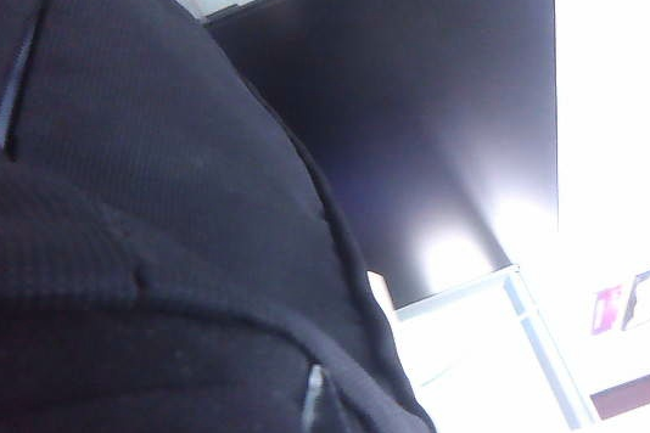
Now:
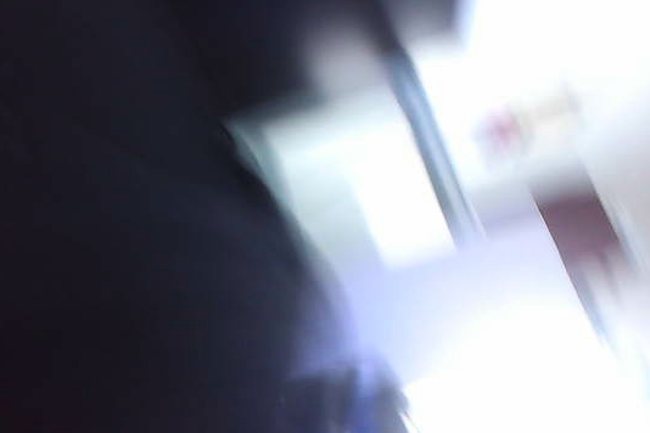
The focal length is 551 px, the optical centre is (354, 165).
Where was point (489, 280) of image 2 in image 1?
out of view
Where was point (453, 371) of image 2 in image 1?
out of view
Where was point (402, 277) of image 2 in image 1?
out of view
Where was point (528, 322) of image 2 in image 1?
out of view
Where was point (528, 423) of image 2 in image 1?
out of view
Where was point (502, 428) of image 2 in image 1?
out of view
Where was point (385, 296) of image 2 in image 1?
out of view
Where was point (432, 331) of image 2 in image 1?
out of view
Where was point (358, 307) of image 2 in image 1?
out of view
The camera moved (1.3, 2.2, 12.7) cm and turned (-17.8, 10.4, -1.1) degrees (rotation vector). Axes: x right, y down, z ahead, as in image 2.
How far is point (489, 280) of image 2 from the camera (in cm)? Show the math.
Same point in image 1: out of view, so can't triangulate
Depth by eye ≈ 68.7 cm
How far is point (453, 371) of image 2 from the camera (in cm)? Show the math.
Same point in image 1: out of view, so can't triangulate
Depth by eye ≈ 66.6 cm
